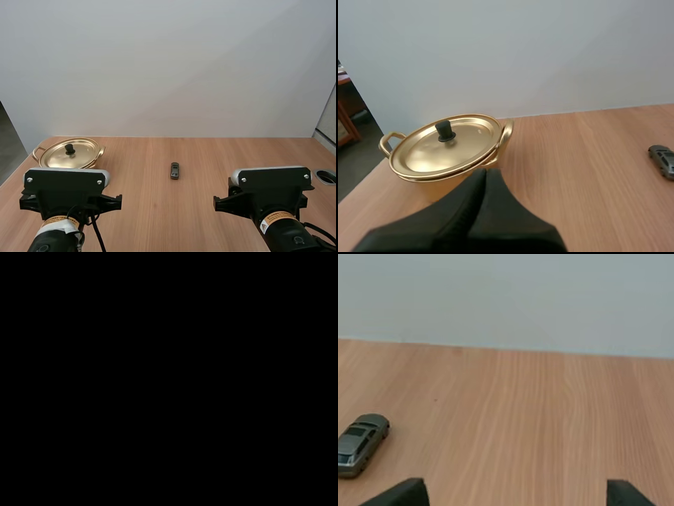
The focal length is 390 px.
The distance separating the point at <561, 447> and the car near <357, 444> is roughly 163 millimetres.
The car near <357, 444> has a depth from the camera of 317 millimetres.
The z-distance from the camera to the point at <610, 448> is 336 millimetres.
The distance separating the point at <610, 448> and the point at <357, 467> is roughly 205 millimetres.
